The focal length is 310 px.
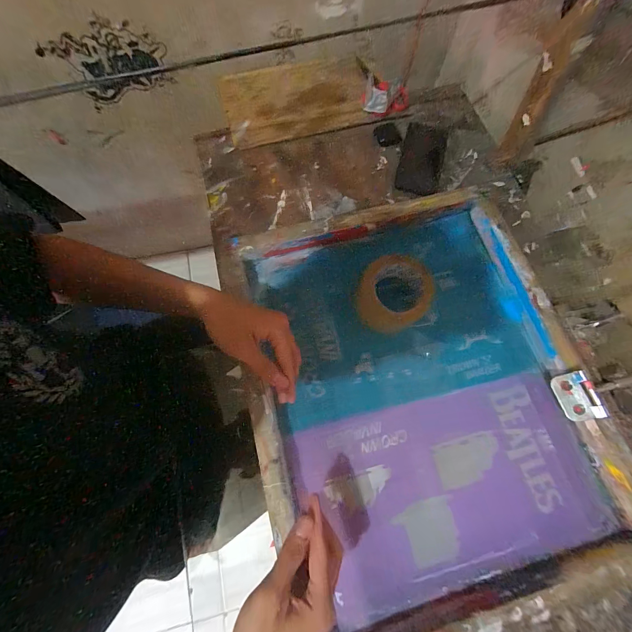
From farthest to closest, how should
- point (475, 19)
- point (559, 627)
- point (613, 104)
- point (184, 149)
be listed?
point (184, 149) → point (475, 19) → point (613, 104) → point (559, 627)

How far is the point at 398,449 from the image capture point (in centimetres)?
40.9

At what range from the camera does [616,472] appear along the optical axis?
38.3 cm

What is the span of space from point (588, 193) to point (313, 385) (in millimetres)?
526

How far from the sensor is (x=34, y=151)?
74.1cm

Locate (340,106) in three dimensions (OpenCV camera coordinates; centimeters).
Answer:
(4.8, -42.4, 61.6)

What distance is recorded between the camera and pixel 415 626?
1.081ft

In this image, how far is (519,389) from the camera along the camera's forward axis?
17.13 inches

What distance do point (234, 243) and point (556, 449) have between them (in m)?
0.54

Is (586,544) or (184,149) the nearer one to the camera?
(586,544)

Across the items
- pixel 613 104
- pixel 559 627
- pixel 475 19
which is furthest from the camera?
pixel 475 19

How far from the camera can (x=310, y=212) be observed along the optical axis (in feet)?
1.75

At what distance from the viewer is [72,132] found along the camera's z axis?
2.441ft

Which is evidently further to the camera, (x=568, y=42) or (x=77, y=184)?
(x=77, y=184)

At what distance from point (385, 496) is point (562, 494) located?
0.22 m

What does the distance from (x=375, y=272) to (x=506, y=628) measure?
0.44 meters

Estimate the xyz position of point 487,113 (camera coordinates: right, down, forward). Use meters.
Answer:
(0.356, -0.420, 0.634)

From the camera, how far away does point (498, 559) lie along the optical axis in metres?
0.37

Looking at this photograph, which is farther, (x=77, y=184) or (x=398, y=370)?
(x=77, y=184)

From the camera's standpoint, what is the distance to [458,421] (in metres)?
0.42

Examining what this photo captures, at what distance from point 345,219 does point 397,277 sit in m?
0.12

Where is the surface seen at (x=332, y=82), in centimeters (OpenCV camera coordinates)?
(3.5, -48.6, 63.7)

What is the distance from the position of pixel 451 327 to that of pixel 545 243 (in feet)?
0.91
